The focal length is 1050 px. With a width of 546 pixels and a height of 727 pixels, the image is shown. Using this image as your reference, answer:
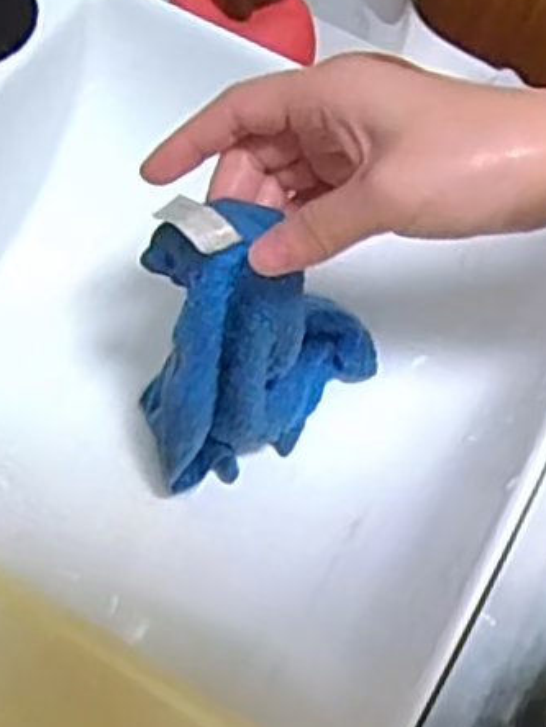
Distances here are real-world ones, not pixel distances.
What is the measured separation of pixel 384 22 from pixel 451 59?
0.298 ft

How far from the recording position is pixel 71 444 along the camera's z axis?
528 millimetres

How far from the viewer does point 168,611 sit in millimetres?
473

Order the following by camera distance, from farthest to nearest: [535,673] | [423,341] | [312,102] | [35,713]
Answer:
[423,341], [535,673], [35,713], [312,102]

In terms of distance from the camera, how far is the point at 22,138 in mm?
533

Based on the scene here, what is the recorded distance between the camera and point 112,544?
0.500 metres

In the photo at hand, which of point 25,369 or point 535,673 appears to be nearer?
point 535,673

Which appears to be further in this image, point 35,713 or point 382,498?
point 382,498

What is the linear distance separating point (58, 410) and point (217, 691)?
0.558ft

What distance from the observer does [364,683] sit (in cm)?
43.2

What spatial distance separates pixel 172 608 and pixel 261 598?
0.041m

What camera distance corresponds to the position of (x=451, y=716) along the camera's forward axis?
0.452 meters

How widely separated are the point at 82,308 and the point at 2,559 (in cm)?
13.7

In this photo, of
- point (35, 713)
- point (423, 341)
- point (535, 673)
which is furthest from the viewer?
point (423, 341)

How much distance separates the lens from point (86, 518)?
509mm

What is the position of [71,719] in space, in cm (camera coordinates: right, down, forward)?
(-7.8, 13.8, 40.0)

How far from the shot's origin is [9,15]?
51.3 centimetres

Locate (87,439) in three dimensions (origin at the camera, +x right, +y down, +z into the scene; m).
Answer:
(-0.095, 0.039, 0.530)

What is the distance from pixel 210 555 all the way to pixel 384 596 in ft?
0.280

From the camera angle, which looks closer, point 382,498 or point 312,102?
point 312,102

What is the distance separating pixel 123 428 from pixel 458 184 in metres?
0.264

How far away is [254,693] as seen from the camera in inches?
17.43

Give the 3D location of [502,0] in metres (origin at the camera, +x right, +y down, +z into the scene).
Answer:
(0.263, -0.419, 1.241)
